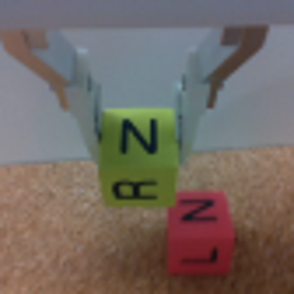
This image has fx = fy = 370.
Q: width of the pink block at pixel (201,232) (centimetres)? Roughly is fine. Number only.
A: 3
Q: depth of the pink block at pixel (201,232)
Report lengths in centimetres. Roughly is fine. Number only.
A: 19
